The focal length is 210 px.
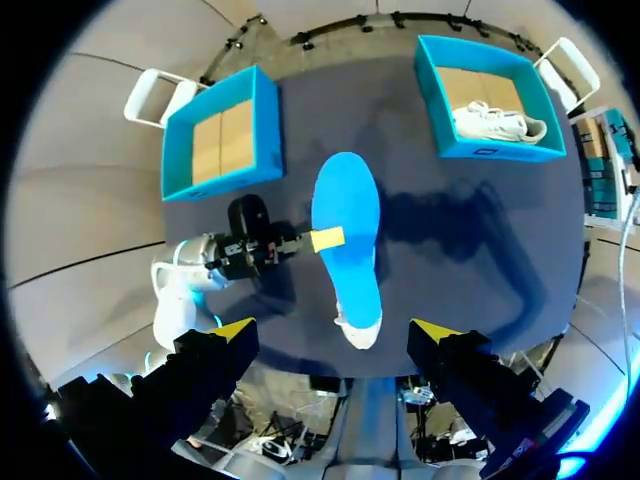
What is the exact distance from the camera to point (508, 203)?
0.42 meters

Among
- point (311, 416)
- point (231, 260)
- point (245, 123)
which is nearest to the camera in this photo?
point (231, 260)

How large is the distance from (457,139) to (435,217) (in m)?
0.21

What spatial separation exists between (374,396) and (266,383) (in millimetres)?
1404

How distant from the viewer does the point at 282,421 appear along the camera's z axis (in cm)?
178.5

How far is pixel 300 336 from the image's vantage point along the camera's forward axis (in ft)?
1.99

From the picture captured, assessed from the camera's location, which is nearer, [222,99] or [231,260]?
[231,260]

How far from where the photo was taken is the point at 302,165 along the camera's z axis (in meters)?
0.52

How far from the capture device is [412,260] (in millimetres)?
505

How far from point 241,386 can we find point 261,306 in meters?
1.97

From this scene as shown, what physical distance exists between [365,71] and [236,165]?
469 millimetres

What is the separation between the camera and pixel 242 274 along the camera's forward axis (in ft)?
0.89

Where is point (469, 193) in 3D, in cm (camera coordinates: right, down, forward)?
(34.7, -13.4, 44.6)

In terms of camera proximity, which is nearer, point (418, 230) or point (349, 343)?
point (418, 230)

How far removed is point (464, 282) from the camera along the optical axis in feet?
1.59

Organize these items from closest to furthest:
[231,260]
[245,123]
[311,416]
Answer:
[231,260] < [245,123] < [311,416]

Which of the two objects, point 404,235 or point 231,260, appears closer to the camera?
point 231,260

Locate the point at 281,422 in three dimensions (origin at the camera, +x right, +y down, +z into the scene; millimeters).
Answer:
(-612, 2070, 1767)

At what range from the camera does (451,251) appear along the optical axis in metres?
0.48

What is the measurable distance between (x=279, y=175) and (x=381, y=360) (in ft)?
2.01

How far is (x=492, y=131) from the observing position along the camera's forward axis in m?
0.33

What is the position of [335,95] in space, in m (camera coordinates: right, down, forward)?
(0.005, -0.409, 0.467)

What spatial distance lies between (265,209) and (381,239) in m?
0.31
